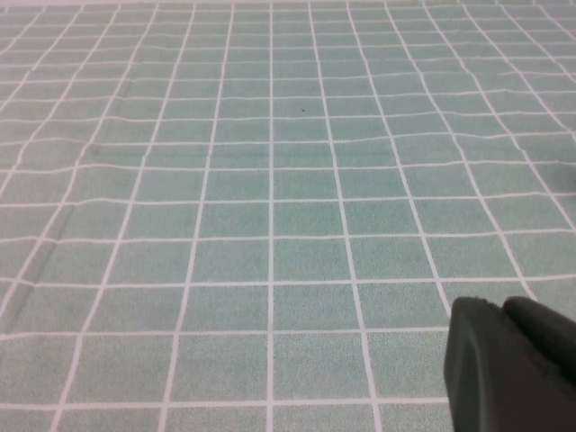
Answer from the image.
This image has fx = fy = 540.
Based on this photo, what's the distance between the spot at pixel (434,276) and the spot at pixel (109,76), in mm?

Straight line: 387 millimeters.

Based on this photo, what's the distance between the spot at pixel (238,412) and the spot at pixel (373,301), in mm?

Straight line: 99 millimeters.

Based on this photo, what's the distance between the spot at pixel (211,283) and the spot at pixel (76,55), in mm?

Straight line: 387 millimeters.

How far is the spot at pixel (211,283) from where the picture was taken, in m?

Looks like 0.321 meters.

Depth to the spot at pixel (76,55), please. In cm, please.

58.7 centimeters from the camera.

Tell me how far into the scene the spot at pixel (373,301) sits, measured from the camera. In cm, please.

I'd say 31.0 centimeters.

